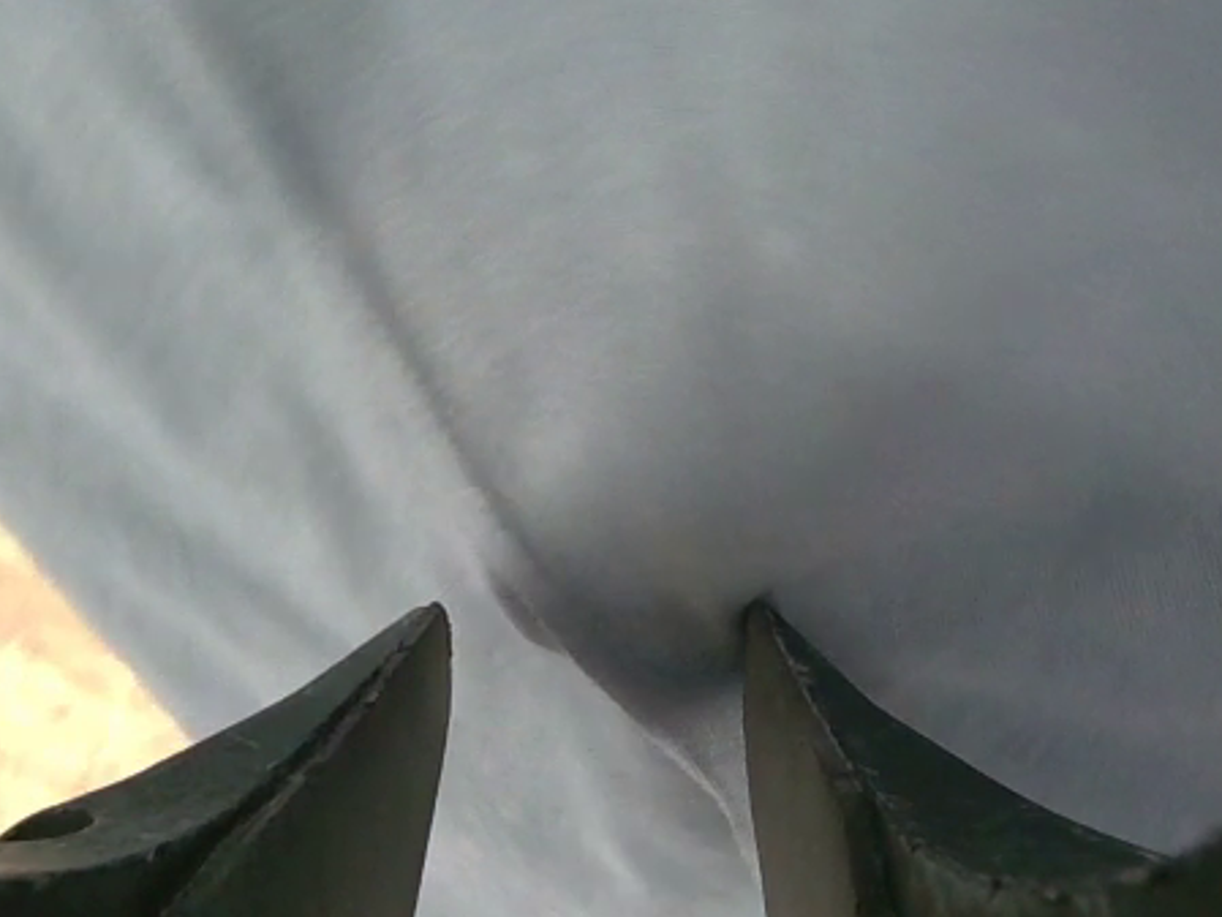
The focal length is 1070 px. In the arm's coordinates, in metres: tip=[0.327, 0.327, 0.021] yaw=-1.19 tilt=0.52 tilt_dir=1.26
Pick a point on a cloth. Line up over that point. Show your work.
Cloth: at (945, 257)
Going straight down, the gripper lands at: (629, 588)
Offset right in the image ≈ 0.038 m
Offset up in the image ≈ 0.056 m
Image right, in the arm's axes = (cos(yaw), sin(yaw)) = (cos(-1.19), sin(-1.19)) = (0.372, -0.928)
Image up, in the arm's axes = (-sin(yaw), cos(yaw)) = (0.928, 0.372)
Move = offset right × image right + offset up × image up = 0.038 × (0.372, -0.928) + 0.056 × (0.928, 0.372) = (0.066, -0.014) m
Goal = tip + move = (0.327, 0.327) + (0.066, -0.014) = (0.393, 0.313) m
Distance to move = √(0.066² + (-0.014)²) = 0.067 m
Lined up before moving (within 0.02 m)? 0.067 ≥ 0.02, so no
